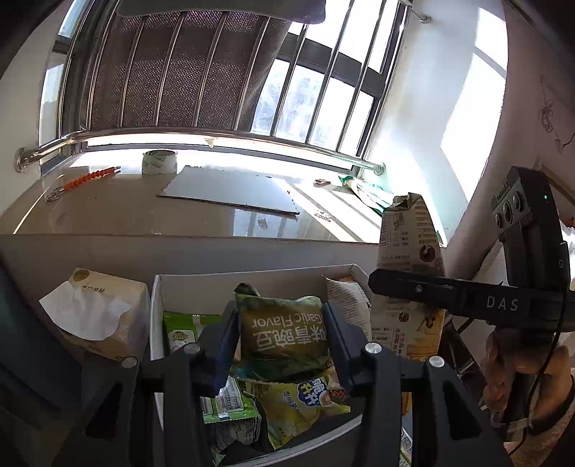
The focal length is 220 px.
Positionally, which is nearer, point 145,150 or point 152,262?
point 152,262

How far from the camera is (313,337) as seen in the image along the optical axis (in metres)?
0.10

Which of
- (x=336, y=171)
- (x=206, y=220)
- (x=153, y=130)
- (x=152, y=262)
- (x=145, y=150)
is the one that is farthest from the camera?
(x=336, y=171)

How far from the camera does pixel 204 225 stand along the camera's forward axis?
0.32 metres

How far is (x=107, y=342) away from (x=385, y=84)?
111.7cm

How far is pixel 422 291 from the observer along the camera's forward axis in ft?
0.39

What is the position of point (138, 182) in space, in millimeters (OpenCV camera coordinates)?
(-315, -145, 392)

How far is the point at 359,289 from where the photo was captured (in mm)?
290

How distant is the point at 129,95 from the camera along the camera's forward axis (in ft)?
1.37

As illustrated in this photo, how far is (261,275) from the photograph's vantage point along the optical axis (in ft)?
0.88

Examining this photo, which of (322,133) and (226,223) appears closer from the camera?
(226,223)

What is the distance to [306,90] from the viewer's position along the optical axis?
58.1 cm

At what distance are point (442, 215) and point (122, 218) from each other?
830mm

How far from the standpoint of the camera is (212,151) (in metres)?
0.72

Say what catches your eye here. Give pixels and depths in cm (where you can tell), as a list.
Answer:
- tissue pack [104, 313]: 18.5 cm
- stone windowsill [126, 212]: 29.5 cm
- grey board [234, 190]: 44.7 cm
- tape roll [160, 162]: 43.5 cm
- white box [252, 278]

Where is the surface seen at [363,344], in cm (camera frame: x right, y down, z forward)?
(3.4, 4.0, 8.3)

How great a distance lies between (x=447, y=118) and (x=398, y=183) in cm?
34.0

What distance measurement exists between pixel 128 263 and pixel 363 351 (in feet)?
1.07
